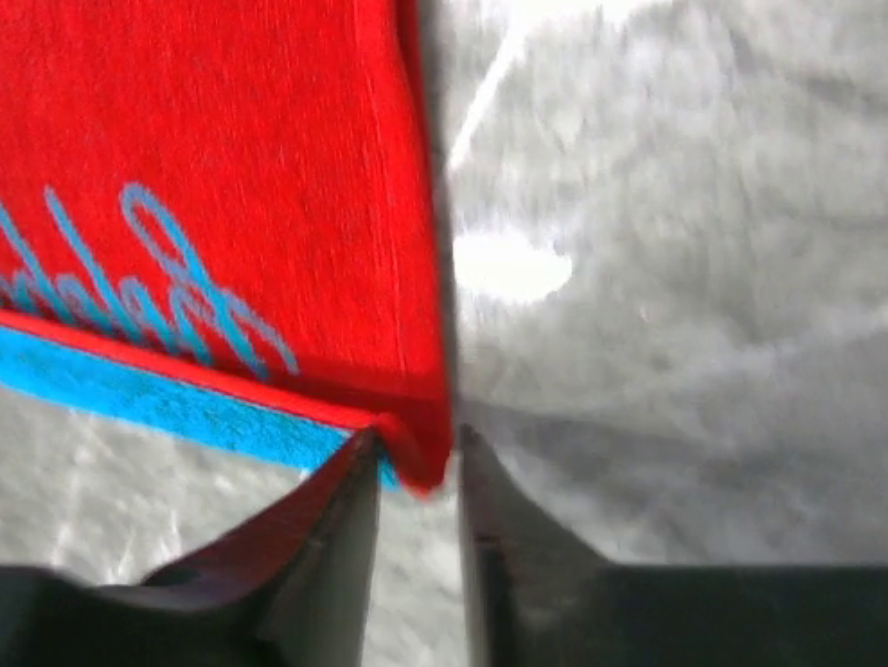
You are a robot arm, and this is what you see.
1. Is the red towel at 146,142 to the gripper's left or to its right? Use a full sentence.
To bring the tool in line with the red towel, nudge it left.
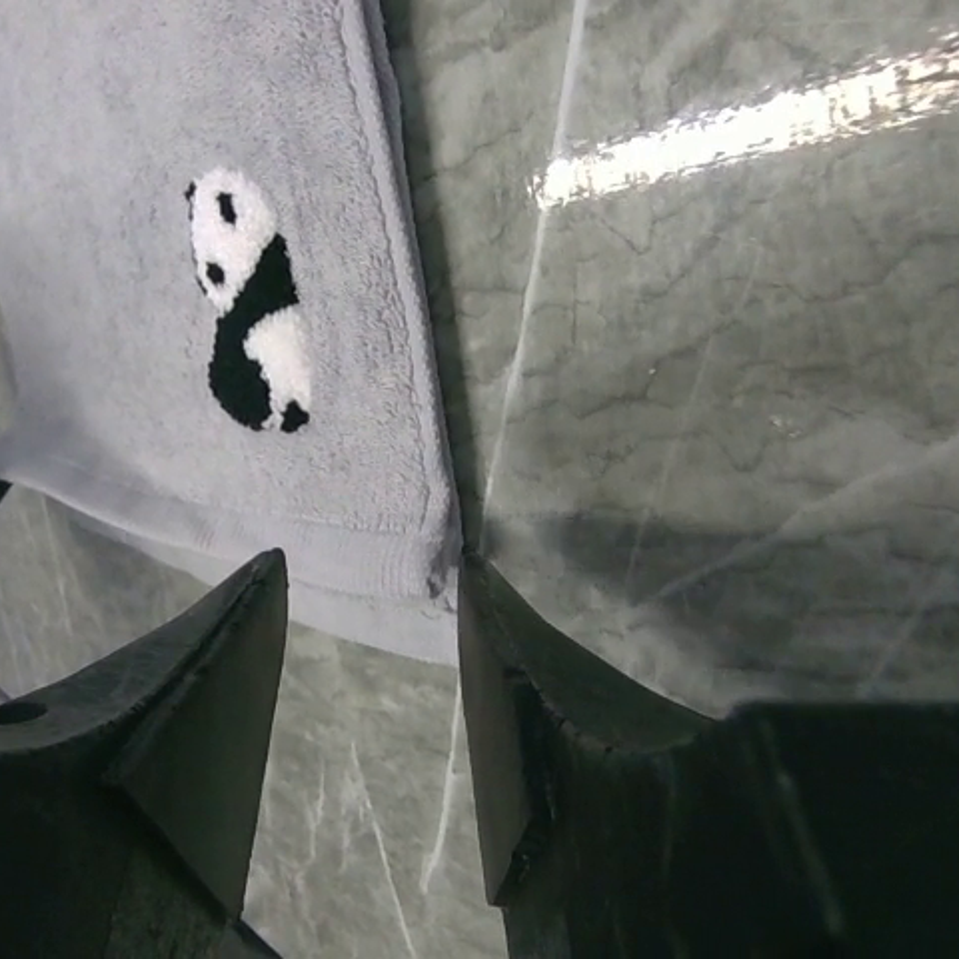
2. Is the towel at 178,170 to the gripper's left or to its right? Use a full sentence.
To bring the tool in line with the towel at 178,170, nudge it left.
